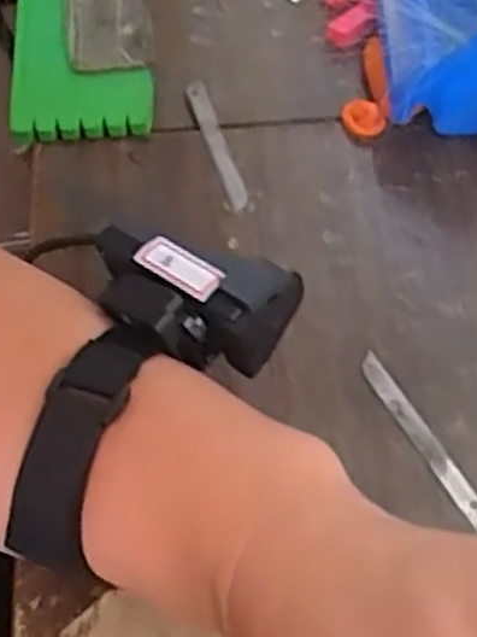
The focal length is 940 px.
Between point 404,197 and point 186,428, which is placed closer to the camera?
point 186,428

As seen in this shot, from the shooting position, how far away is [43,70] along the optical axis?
1.494 ft

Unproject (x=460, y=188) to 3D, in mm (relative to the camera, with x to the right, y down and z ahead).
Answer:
(107, -62, 445)

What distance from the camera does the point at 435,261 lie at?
429mm

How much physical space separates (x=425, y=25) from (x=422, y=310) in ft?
0.448

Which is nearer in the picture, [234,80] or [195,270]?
[195,270]

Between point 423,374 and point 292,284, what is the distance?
0.088m

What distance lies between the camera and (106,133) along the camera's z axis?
0.453 meters

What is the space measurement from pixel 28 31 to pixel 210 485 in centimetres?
27.7

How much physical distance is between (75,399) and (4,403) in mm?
32

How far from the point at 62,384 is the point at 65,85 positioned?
195 millimetres

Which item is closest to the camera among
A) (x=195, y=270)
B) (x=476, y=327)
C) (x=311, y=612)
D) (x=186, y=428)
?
(x=311, y=612)

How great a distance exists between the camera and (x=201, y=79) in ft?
1.566

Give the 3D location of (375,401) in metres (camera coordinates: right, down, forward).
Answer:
(0.057, 0.034, 0.395)

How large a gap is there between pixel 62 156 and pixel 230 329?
171 millimetres

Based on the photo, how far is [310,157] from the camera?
45.9 centimetres

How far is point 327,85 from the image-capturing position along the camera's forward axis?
1.571 feet

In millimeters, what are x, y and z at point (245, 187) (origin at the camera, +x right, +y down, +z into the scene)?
(3, -63, 445)

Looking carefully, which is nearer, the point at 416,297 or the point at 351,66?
the point at 416,297

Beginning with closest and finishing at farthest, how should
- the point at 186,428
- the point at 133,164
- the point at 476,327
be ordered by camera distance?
the point at 186,428 → the point at 476,327 → the point at 133,164

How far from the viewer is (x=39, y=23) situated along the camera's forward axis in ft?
1.541

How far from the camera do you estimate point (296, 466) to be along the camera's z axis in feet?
0.968

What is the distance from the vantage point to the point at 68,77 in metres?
0.457
